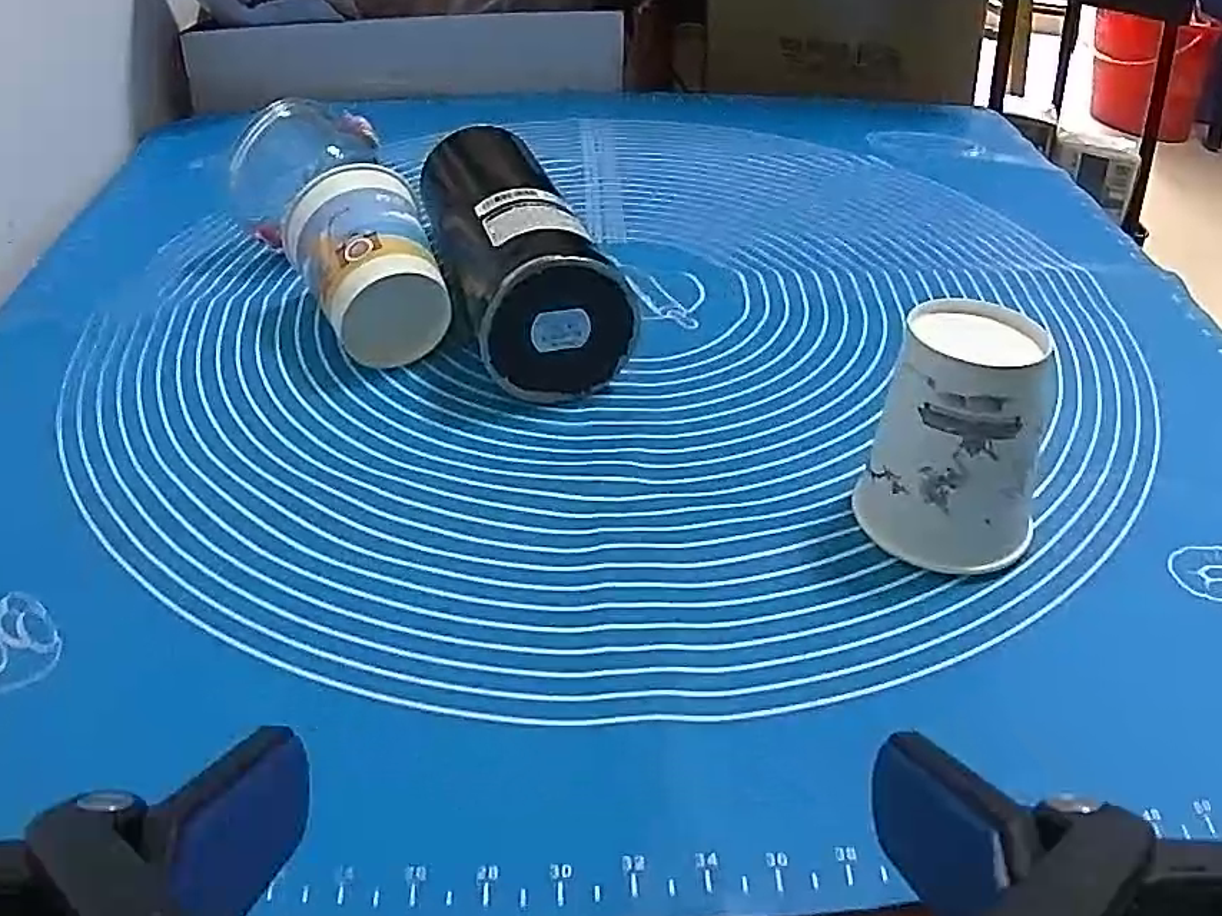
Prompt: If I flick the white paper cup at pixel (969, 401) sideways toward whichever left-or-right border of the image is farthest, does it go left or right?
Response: Left

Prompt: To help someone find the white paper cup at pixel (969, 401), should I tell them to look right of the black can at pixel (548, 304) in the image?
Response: Yes

